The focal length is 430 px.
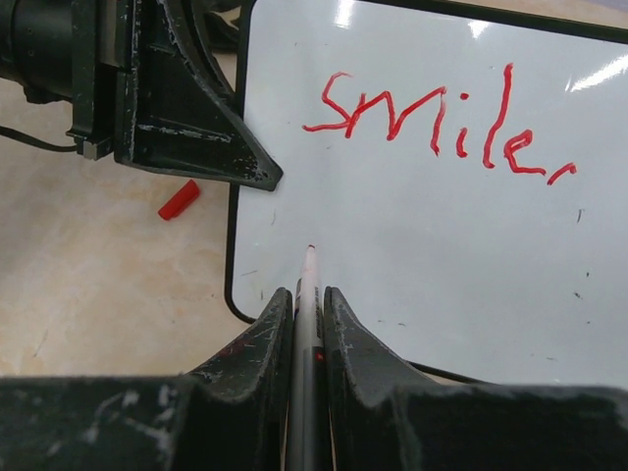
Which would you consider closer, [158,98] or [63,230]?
[158,98]

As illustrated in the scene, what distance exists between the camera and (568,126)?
7.89 inches

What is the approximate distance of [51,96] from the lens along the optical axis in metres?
0.228

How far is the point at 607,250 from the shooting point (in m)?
0.218

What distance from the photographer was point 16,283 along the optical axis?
34.0 centimetres

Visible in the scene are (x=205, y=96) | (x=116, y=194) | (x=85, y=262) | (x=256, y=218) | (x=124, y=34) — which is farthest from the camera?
(x=116, y=194)

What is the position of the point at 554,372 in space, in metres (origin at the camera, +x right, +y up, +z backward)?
(0.147, -0.084, -0.254)

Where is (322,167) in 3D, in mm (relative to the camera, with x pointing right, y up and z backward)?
(5, 39, -244)

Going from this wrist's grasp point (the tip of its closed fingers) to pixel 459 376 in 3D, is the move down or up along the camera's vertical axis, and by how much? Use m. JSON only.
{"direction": "down", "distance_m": 0.070}

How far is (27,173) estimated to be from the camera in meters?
0.396

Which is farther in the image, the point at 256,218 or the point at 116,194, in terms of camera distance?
the point at 116,194

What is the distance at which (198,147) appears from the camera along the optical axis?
23.5 centimetres

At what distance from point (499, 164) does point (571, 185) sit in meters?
0.037

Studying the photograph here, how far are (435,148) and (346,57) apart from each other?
0.066 meters

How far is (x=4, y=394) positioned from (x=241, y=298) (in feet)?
0.879

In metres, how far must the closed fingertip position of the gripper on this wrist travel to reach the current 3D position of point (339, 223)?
0.112

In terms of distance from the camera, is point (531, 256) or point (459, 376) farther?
point (459, 376)

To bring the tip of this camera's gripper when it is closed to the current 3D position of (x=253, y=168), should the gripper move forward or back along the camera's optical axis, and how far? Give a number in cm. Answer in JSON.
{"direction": "forward", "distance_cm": 9.2}

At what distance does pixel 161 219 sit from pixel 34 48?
0.182 metres

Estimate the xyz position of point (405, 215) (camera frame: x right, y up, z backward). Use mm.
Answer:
(53, 11, -243)

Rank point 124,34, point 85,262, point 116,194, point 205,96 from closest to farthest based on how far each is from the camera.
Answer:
point 124,34
point 205,96
point 85,262
point 116,194

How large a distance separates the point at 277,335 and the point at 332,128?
6.27 inches

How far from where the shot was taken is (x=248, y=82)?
233mm

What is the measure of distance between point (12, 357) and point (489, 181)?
1.134 ft

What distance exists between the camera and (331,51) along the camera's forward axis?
8.49 inches

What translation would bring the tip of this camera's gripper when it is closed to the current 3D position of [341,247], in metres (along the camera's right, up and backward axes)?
(0.018, 0.014, -0.113)

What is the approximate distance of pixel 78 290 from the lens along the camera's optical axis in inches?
13.23
